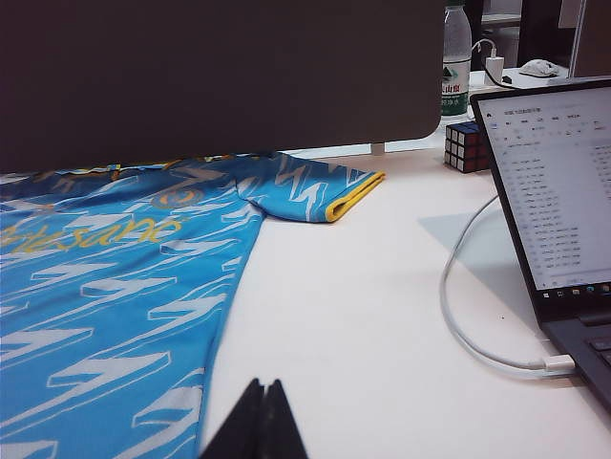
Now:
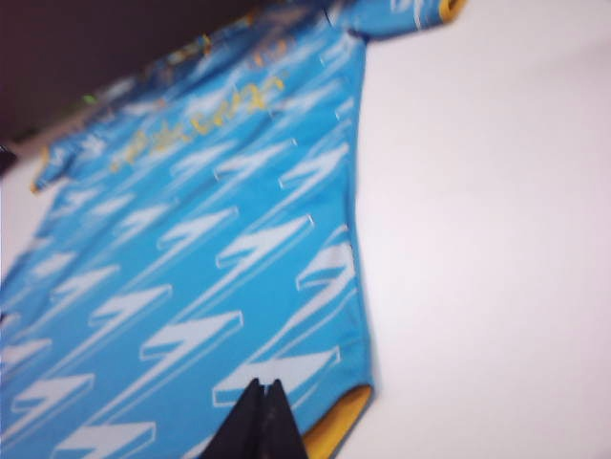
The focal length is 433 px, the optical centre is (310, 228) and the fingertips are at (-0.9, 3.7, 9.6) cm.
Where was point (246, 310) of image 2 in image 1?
[66, 441]
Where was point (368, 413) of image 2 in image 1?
out of view
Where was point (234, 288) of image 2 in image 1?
[59, 413]
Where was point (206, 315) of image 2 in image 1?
[13, 438]
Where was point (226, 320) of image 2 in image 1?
[35, 450]
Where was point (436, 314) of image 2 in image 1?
out of view
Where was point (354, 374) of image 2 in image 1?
out of view
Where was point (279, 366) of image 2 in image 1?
out of view
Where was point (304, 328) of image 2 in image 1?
out of view
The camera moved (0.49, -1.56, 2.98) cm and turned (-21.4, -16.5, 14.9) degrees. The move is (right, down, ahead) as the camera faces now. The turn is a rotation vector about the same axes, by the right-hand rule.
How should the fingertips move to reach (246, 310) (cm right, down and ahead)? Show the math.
Same point in image 1: (66, 441)
Lens distortion: small
Without the rotation = (66, 441) rotated by (21.4, 16.5, -14.9) degrees = (258, 284)
Parallax in y = 284 - 310 = -26 px
Pixels from centre = 284 - 228 = 56 px
Depth = (focal length * move down - pixels from centre * move ahead) / parallax = (433 * (-1.56) - 56 * 2.98) / (-26) = (-675.48 - 166.88) / (-26) = -842.36 / (-26) = 32.4 cm
Right of the camera = (x - centre x) * depth / focal length = (246 - 310) * 32.4 / 433 = -4.8 cm
Down from the camera = (y - centre y) * depth / focal length = (310 - 228) * 32.4 / 433 = 6.1 cm
From the fingertips = (right, down, depth) - fingertips = (-4.8, 6.1, 32.4) - (-0.9, 3.7, 9.6) = (-3.9, 2.4, 22.8) cm
Between the fingers? no
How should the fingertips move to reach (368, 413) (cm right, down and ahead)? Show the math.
Same point in image 1: out of view, so can't triangulate
Depth: about 22.9 cm
Right of the camera = (x - centre x) * depth / focal length = (368 - 310) * 22.9 / 433 = 3.1 cm
Down from the camera = (y - centre y) * depth / focal length = (413 - 228) * 22.9 / 433 = 9.8 cm
From the fingertips = (right, down, depth) - fingertips = (3.1, 9.8, 22.9) - (-0.9, 3.7, 9.6) = (4.0, 6.1, 13.3) cm
Between the fingers? no
